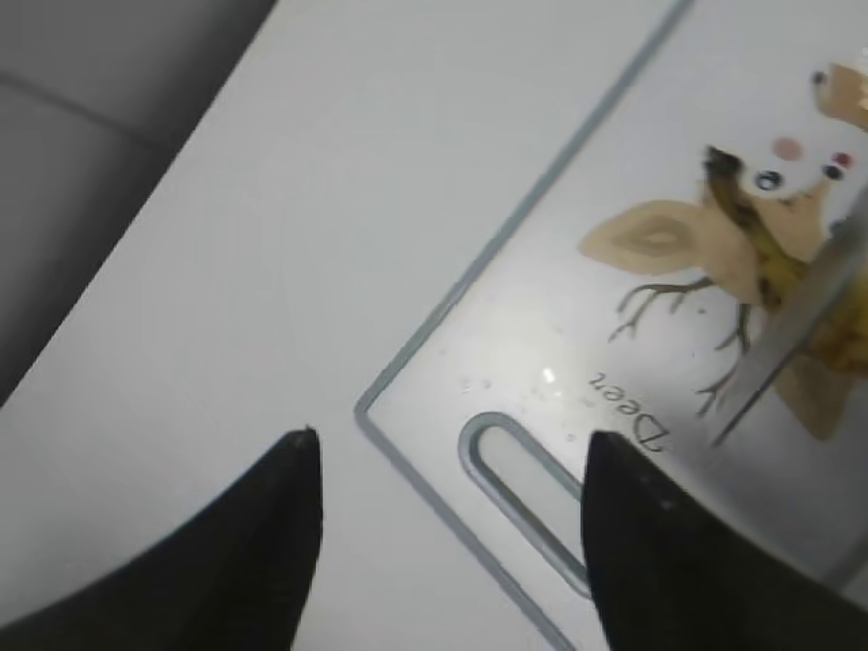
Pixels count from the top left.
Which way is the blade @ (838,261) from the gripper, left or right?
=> right
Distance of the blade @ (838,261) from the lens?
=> about 0.300 meters
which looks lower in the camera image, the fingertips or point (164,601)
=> point (164,601)
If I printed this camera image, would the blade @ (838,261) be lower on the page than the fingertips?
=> no
